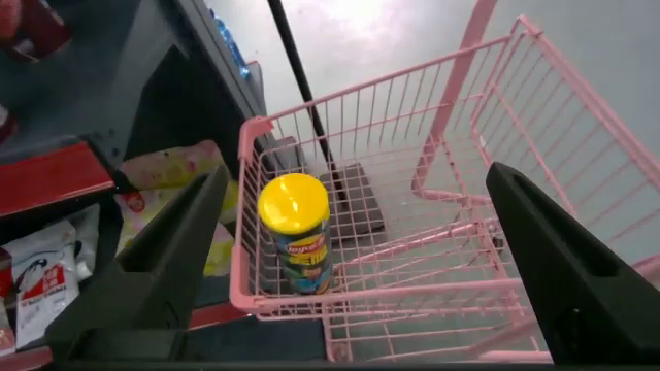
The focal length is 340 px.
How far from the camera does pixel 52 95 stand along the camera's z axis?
1.028ft

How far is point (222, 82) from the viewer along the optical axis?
1.952ft

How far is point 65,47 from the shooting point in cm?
36.8

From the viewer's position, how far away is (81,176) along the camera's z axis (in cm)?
28.5

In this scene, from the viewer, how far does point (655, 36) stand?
152.0cm

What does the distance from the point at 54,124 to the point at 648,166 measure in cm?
55.0

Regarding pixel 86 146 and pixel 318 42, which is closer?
pixel 86 146

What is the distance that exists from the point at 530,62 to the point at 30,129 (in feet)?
5.695

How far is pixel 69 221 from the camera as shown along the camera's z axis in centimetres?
74.6

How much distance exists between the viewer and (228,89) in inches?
24.02

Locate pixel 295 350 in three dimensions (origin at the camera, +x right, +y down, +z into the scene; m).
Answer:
(-0.088, 0.447, 0.931)

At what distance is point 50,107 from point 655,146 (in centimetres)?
179.1

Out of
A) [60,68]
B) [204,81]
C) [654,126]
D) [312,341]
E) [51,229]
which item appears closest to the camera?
[60,68]

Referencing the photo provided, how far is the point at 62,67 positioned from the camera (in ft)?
1.124

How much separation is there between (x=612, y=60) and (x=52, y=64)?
2.000m

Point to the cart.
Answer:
(433, 134)

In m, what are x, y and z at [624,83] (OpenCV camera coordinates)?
(1.273, -0.456, 1.423)

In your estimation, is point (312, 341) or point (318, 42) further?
point (318, 42)
